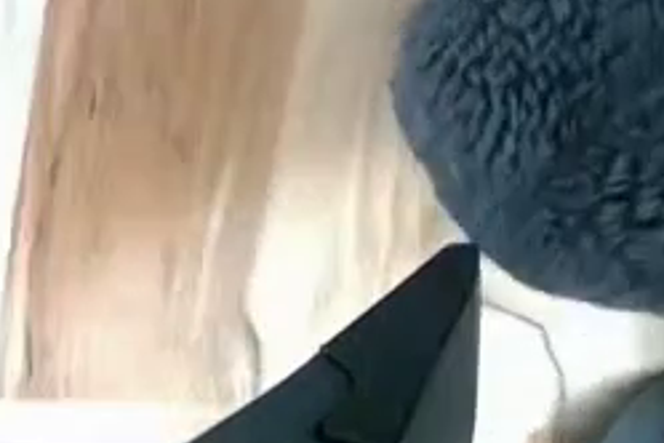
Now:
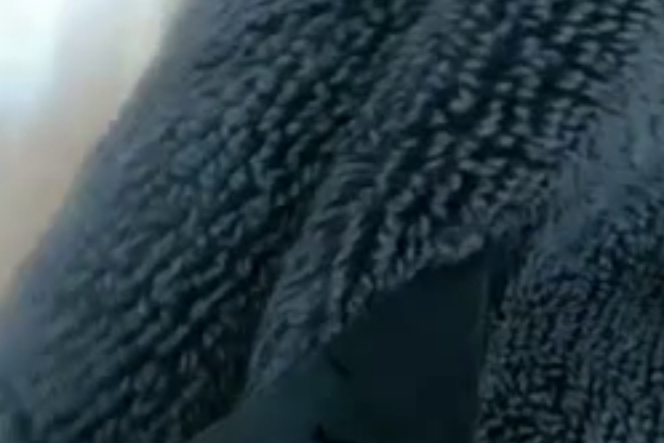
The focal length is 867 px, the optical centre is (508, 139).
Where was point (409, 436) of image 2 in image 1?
on the gripper
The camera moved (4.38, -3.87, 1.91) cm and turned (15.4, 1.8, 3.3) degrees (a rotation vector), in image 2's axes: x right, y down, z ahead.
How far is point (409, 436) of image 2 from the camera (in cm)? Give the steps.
Match in image 1: it moves with the camera, so can't triangulate
Depth by eye ≈ 6.2 cm
